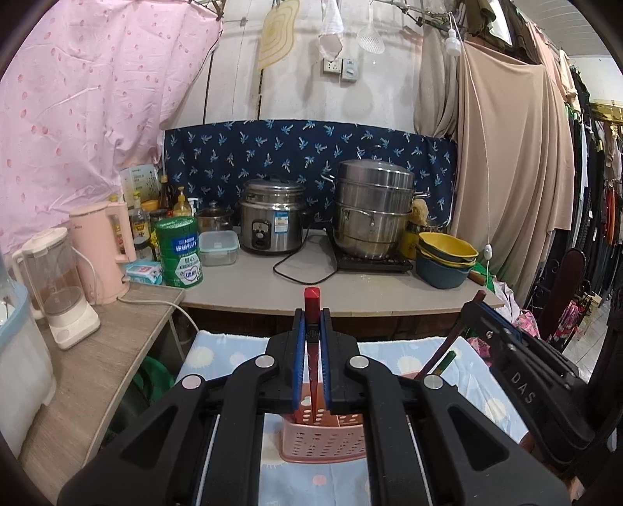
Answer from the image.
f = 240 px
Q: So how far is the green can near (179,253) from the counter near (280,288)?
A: The segment joining the green can near (179,253) and the counter near (280,288) has a length of 303 millimetres.
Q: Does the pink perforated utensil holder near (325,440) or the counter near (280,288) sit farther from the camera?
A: Of the pink perforated utensil holder near (325,440) and the counter near (280,288), the camera is farther from the counter.
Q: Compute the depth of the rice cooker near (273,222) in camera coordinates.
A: Measured from the camera, the rice cooker near (273,222) is 813 millimetres away.
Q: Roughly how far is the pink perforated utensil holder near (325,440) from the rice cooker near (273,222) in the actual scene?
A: The 3D distance between the pink perforated utensil holder near (325,440) and the rice cooker near (273,222) comes to 695 millimetres.
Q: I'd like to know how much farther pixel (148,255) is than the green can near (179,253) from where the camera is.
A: With the green can near (179,253) set to zero depth, pixel (148,255) sits at 107 millimetres.
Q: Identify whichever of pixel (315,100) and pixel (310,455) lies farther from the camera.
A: Of pixel (315,100) and pixel (310,455), the one farther from the camera is pixel (315,100).
